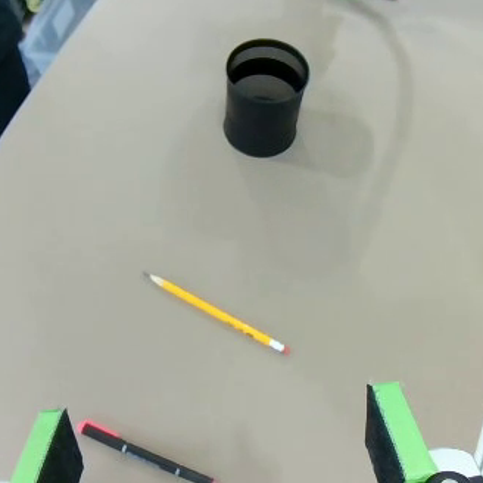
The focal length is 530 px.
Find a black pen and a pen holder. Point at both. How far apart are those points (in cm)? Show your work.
Black pen: at (97, 433), depth: about 46.4 cm
Pen holder: at (267, 72), depth: about 54.6 cm
Gap across the image: about 39.4 cm
Depth gap = 54.6 - 46.4 = 8.2 cm
Total distance = sqrt(gap across the image^2 + depth gap^2) = sqrt(39.4^2 + 8.2^2) = 40.2 cm
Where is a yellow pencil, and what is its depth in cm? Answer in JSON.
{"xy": [162, 283], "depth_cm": 52.1}
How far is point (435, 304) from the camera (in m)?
0.516
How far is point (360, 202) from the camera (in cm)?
55.7
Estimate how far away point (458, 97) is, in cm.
61.0
